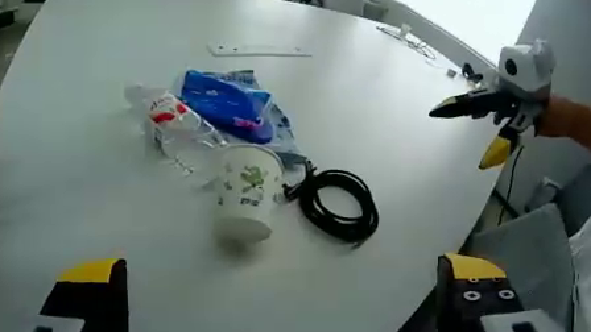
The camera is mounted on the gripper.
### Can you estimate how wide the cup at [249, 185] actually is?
Approximately 5.9 centimetres

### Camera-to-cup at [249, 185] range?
Approximately 25.1 centimetres

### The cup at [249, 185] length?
Approximately 9.6 centimetres

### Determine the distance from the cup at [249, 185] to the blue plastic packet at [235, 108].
Approximately 16.2 centimetres

